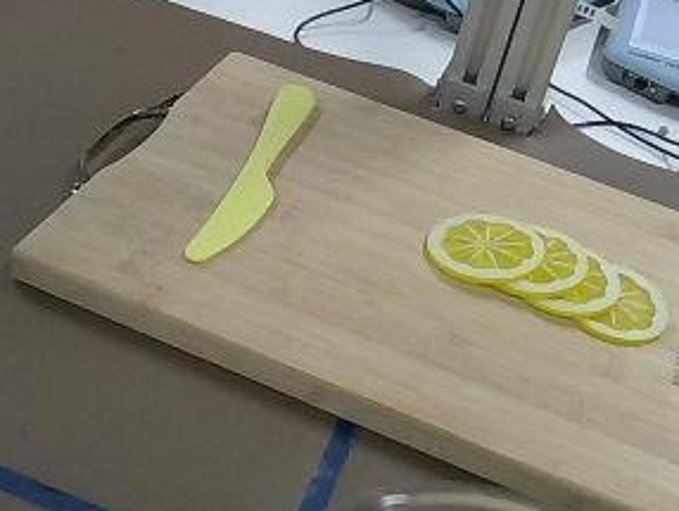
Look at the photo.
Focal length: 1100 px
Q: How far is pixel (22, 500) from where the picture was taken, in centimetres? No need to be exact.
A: approximately 42 cm
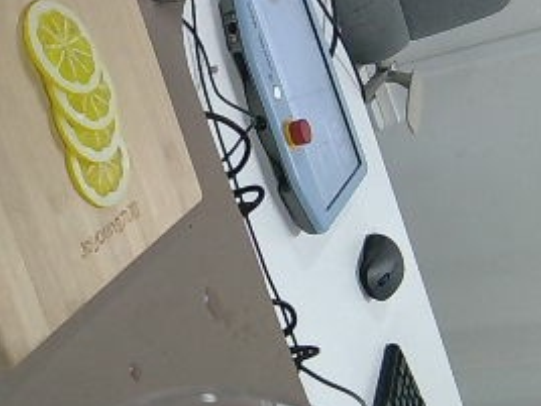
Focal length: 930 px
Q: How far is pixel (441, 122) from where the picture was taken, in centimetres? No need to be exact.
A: approximately 267 cm
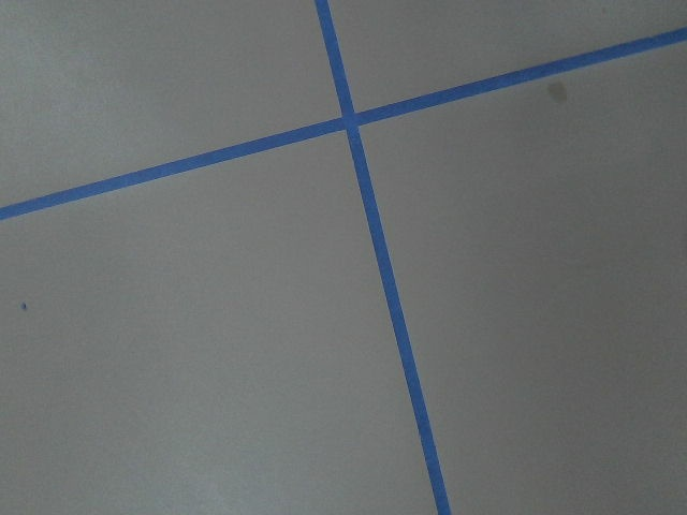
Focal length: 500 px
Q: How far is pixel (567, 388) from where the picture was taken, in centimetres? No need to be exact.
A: approximately 39 cm
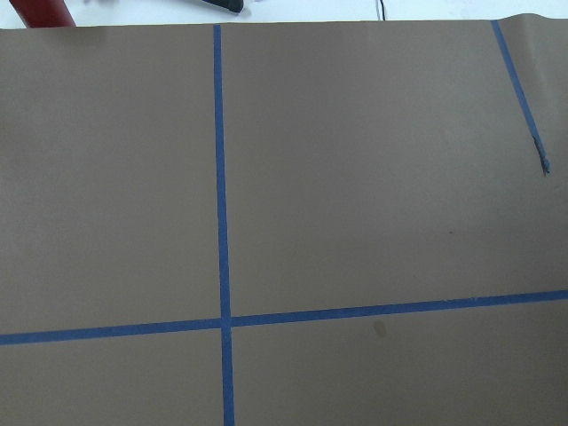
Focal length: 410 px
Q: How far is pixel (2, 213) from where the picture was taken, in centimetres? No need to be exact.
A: approximately 45 cm
